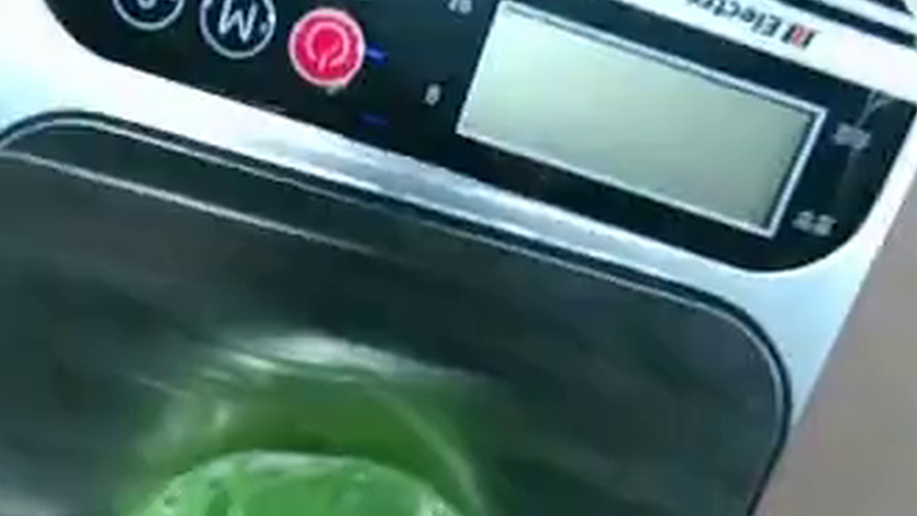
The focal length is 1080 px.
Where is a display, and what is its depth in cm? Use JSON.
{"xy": [642, 115], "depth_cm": 17.0}
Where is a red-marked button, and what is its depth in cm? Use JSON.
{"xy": [330, 51], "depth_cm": 16.8}
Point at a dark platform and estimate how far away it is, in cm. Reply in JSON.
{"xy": [567, 447], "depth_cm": 18.2}
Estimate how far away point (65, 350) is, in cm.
17.7
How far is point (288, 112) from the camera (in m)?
0.17
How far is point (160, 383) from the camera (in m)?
0.18
